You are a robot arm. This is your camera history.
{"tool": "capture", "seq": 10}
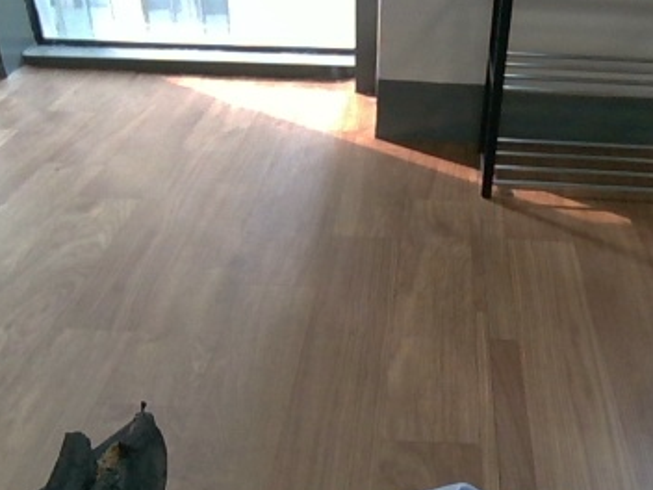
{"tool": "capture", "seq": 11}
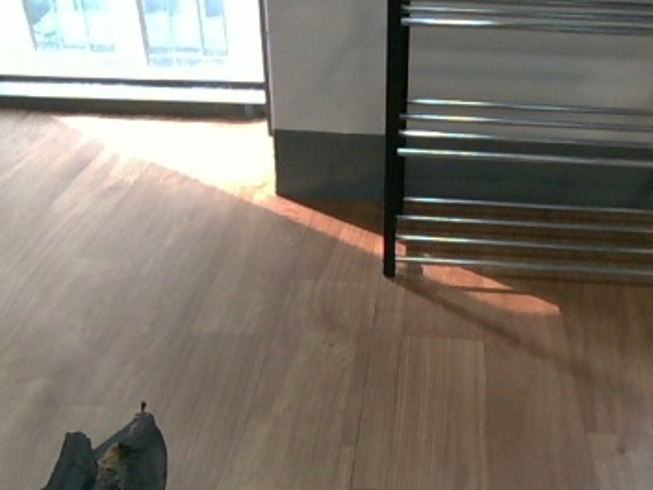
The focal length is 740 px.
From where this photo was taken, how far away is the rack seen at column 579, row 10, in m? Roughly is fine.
1.0
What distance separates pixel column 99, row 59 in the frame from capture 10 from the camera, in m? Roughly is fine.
1.8
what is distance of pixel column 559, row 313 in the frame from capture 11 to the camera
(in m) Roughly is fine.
1.0
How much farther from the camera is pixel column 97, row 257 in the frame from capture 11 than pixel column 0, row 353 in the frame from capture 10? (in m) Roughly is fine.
0.2
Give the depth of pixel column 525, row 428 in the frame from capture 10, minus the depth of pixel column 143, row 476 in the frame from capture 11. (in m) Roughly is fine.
0.7
